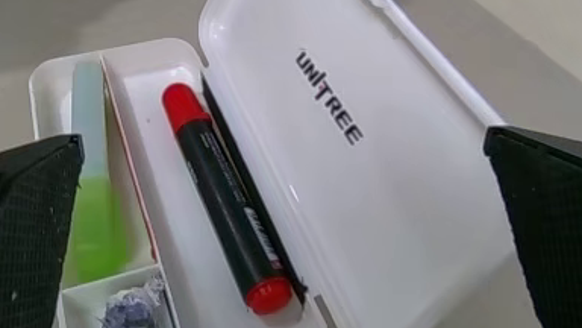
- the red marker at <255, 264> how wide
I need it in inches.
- About 0.7in
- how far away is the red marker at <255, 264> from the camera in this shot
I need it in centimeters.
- About 22.1cm
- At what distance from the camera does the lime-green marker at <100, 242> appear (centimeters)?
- About 22.8cm
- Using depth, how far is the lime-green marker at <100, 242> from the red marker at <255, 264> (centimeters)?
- About 6.0cm
